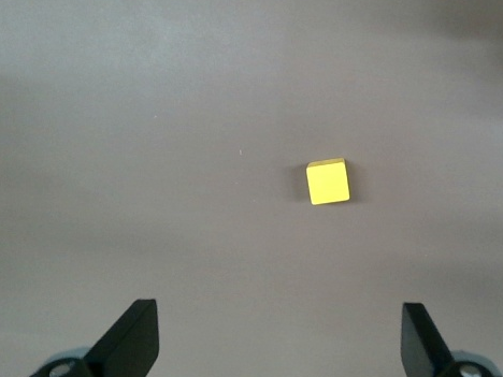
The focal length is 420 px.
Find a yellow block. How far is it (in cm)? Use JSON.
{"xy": [328, 186], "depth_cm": 53.2}
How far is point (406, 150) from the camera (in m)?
0.568
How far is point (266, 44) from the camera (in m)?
0.561
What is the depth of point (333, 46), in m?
0.555
